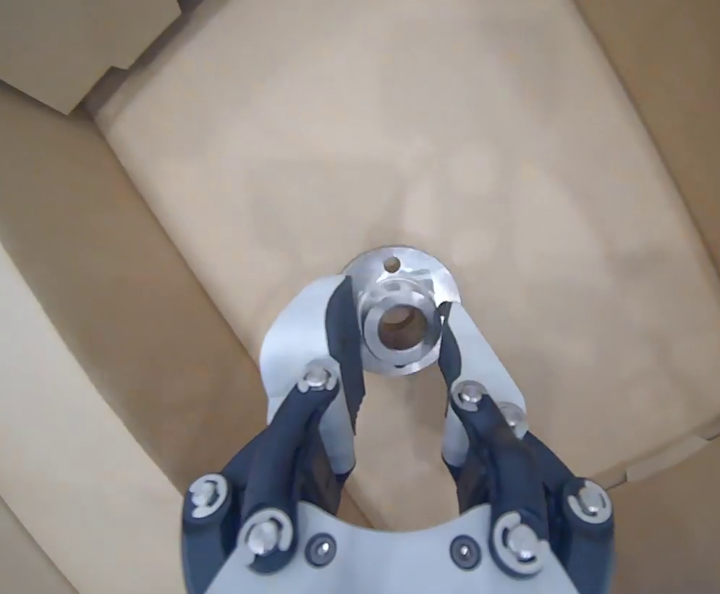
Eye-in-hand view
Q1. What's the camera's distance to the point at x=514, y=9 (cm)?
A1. 12.1

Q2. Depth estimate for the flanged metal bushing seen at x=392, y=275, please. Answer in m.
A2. 0.143

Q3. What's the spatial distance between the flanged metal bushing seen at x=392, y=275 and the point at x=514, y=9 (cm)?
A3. 10.6

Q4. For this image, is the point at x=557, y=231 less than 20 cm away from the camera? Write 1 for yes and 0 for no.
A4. 1

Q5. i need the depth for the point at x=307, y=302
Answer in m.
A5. 0.115

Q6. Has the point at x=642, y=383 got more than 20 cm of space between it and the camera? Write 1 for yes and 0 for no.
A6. 0

